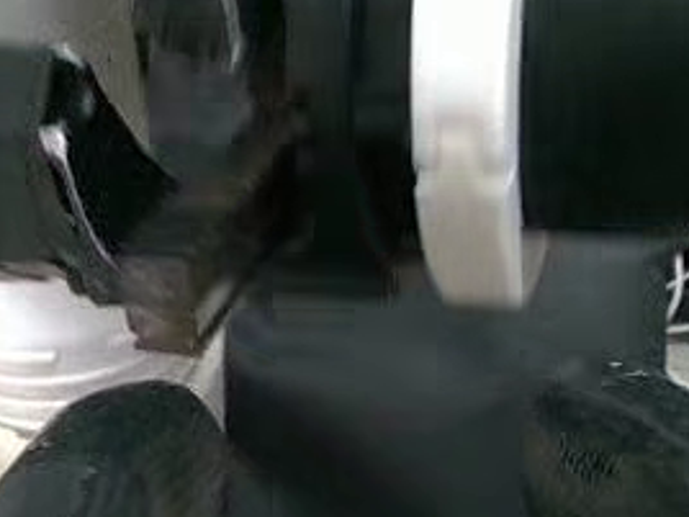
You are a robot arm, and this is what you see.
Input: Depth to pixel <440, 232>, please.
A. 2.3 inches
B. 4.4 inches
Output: B.
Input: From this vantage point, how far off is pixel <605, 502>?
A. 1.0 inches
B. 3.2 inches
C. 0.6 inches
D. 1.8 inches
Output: B.
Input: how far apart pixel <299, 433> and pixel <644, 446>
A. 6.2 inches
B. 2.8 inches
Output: A.
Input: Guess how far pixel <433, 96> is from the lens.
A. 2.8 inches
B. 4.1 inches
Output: B.
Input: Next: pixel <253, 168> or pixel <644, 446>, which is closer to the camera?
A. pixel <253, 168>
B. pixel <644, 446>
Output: B.
